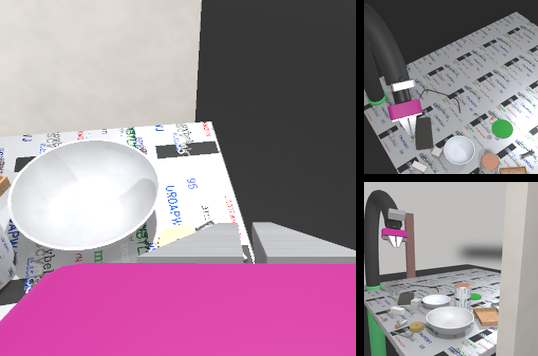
Length of the straight line joining the bowl located at 85,195 and the surface at 33,88? (in cm) A rough figure will do. Say it as you would aloud.
Answer:
Thirty-one centimetres
Is the bowl located at 85,195 out past 90 centimetres from the camera?
Answer:
No
The surface at 33,88 or the surface at 337,73: which one is nearer the camera?
Answer:
The surface at 33,88
the surface at 227,30 or the surface at 95,81 nearer to camera
Answer:
The surface at 95,81
Distance of the surface at 207,51 from the lens? (in cm) A rough figure will do. Say it as you would aloud.
Answer:
Two hundred twenty-five centimetres
If you stretched a string from the surface at 227,30 straight to the surface at 207,51, how long would it be? (in cm) A rough figure will do. Say it as you would aloud.
Answer:
Thirty centimetres
From this vantage point, how far off is the surface at 281,130? (in cm) A rough figure will do. Say it as you would aloud.
Answer:
One hundred seventy-nine centimetres
